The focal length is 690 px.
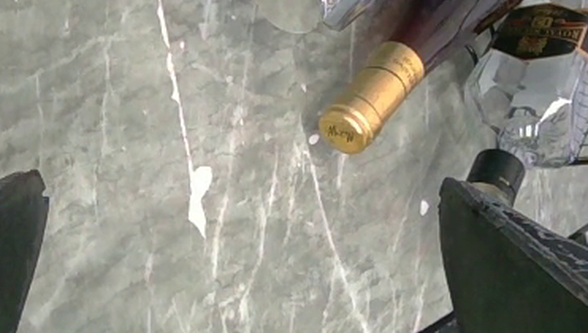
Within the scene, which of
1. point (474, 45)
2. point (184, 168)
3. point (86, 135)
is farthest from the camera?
point (474, 45)

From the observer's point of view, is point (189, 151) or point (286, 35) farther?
point (286, 35)

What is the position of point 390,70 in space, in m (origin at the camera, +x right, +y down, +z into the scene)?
(0.050, -0.050, 0.357)

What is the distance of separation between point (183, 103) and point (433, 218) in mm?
205

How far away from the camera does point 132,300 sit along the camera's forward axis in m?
0.301

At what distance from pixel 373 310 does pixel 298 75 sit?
14.5cm

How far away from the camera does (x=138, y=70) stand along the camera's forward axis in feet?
1.006

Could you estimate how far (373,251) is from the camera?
412 mm

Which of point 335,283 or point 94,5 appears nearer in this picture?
point 94,5

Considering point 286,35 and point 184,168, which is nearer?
point 184,168

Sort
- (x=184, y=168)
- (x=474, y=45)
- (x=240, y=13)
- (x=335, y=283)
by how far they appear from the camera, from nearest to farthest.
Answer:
(x=184, y=168)
(x=240, y=13)
(x=335, y=283)
(x=474, y=45)

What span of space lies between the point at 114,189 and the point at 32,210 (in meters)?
0.156

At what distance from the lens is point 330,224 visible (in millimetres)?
388

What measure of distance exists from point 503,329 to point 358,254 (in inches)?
11.54

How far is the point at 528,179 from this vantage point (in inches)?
21.47

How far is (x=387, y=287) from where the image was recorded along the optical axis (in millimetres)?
420

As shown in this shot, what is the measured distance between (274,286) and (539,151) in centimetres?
18.3

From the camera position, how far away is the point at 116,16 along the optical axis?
299 mm

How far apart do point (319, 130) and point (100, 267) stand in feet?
0.486

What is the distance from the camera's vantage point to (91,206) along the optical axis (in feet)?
0.948

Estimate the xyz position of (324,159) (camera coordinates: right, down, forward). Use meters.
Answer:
(0.017, -0.005, 0.387)

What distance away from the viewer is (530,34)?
44.5 cm

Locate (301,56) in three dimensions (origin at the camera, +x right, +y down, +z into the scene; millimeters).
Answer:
(4, -62, 379)
